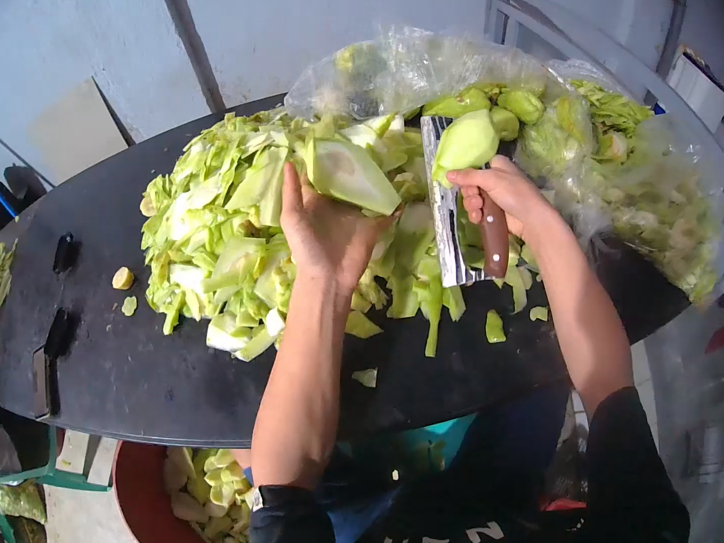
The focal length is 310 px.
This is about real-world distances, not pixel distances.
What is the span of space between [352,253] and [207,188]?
0.24 metres

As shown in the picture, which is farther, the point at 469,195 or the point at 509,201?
the point at 469,195

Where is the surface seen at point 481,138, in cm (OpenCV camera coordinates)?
(13.9, -15.2, 31.3)

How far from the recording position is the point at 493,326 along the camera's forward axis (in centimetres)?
36.8

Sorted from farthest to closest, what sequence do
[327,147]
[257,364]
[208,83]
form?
[208,83] > [257,364] > [327,147]

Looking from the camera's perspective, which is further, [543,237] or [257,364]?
[257,364]

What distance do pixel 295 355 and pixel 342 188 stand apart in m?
0.17

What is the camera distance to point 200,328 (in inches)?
15.32

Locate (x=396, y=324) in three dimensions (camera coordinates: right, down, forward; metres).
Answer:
(0.044, 0.066, 0.381)

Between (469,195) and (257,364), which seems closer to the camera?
(469,195)

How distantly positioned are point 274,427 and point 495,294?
315 millimetres

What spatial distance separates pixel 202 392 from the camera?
13.56 inches

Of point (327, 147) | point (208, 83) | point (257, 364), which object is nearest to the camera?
point (327, 147)

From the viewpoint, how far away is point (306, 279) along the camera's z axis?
0.28m

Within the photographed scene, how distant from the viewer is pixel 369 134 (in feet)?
1.37

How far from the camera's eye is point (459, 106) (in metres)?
0.49

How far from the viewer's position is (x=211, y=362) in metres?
0.37

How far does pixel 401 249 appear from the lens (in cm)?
39.3

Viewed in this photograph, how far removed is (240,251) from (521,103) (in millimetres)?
549

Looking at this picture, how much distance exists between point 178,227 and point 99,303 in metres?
0.25

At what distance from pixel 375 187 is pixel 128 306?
44.1 cm

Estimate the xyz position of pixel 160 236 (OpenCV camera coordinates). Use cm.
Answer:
(-31.2, -5.3, 40.3)

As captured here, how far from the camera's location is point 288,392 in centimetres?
26.8
